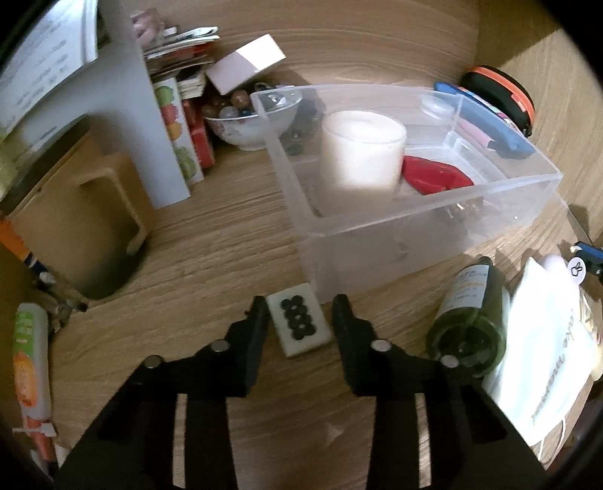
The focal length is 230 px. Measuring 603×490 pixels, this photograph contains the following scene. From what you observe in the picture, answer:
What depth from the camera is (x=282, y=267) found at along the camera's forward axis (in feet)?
0.478

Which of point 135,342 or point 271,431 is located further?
point 135,342

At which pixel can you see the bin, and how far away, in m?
(433, 219), 0.085 m

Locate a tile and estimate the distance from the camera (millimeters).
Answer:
[299, 324], 110 millimeters

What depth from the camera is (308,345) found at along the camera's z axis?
0.349ft

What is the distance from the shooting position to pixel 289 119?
0.616 feet

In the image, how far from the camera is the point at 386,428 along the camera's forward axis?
41mm

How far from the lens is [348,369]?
7.3 centimetres

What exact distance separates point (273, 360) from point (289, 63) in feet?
1.026

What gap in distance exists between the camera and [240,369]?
0.067m

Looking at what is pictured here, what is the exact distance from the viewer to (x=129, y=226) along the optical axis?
0.413ft

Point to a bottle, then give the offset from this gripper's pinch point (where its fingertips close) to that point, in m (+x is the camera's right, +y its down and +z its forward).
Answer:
(471,317), offset (0.069, -0.005, -0.059)

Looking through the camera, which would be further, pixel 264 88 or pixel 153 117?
pixel 264 88

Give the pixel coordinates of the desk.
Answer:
(211, 241)

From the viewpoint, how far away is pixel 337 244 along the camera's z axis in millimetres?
80

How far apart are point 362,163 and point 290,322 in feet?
0.300

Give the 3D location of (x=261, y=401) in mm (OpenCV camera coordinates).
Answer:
(-20, 80, 97)

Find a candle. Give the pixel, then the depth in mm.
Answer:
(360, 151), 113 mm

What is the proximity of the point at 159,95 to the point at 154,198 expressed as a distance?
9.2cm

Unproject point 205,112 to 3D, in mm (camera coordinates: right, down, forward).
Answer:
(-90, -124, 179)

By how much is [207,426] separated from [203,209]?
0.169 metres

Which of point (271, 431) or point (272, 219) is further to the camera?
point (272, 219)
